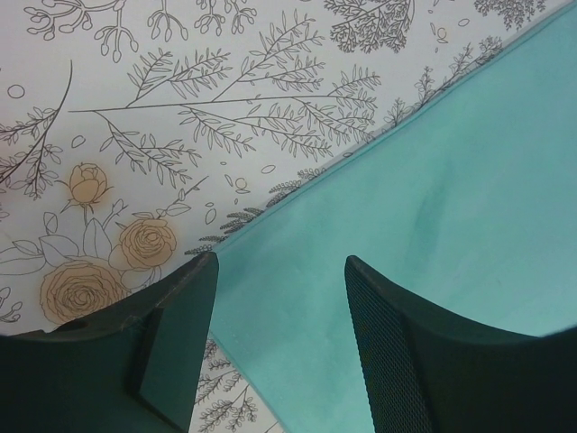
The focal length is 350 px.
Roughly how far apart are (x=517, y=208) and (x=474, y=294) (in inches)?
2.66

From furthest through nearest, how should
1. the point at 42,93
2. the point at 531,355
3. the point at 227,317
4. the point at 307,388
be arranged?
1. the point at 307,388
2. the point at 227,317
3. the point at 42,93
4. the point at 531,355

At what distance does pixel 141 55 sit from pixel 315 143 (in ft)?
0.317

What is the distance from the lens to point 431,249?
0.761 ft

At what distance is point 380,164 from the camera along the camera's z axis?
209 millimetres

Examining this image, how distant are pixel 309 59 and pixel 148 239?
12.5 centimetres

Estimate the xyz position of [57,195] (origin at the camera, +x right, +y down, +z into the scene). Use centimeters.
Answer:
(-10.5, -1.1, 16.4)

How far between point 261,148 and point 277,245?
0.180ft

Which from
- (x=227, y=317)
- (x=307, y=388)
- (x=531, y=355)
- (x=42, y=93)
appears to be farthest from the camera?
(x=307, y=388)

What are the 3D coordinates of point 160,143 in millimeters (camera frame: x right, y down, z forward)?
(-59, -37, 173)

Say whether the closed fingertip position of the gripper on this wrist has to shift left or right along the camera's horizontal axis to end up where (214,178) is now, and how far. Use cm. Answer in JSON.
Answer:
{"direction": "left", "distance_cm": 3.3}

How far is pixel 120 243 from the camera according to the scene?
6.93 inches

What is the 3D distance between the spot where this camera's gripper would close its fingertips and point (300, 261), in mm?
59

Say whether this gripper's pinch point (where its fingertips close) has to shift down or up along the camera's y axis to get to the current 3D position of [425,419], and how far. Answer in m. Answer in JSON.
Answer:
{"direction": "down", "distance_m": 0.022}

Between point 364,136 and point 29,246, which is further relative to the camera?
point 364,136

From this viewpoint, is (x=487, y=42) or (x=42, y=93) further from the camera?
(x=487, y=42)

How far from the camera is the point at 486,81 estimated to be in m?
0.220

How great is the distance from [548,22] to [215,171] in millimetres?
233

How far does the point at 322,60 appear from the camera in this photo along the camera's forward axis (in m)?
0.188

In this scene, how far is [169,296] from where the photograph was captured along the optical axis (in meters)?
0.095

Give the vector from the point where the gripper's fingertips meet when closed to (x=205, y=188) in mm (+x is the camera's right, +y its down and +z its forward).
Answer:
(-38, -34, 34)

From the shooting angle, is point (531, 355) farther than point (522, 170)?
No

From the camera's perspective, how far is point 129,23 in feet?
0.521

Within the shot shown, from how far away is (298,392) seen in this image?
0.224 meters

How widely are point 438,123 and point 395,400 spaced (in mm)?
181

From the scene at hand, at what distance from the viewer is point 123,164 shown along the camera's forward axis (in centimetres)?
16.9

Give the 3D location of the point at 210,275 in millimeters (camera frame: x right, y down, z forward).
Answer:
(-28, 22, 140)
